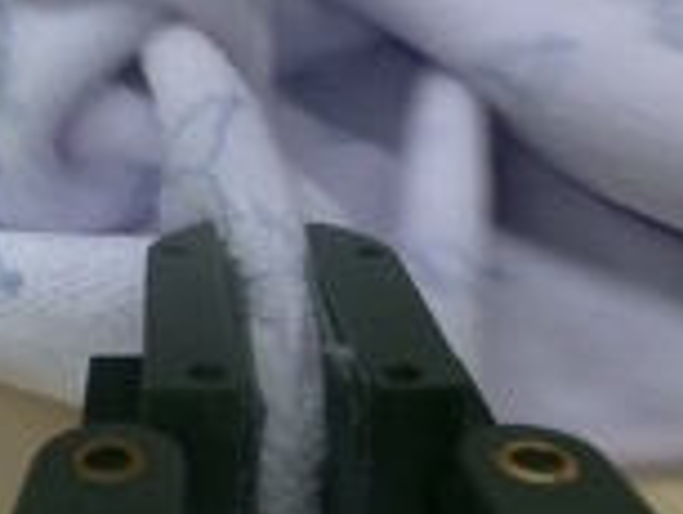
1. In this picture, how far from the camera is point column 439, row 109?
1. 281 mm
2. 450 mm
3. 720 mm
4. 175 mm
4
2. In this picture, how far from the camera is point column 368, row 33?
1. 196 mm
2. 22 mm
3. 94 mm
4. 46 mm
1
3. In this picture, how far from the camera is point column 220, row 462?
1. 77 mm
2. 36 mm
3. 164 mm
1
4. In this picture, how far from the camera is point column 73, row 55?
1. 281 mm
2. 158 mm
2
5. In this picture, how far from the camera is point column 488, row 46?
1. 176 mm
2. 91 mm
1
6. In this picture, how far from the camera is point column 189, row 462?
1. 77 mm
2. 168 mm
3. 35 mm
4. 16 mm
1
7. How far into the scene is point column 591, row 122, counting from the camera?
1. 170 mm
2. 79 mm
1
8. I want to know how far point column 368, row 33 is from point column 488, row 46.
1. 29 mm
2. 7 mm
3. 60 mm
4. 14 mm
1
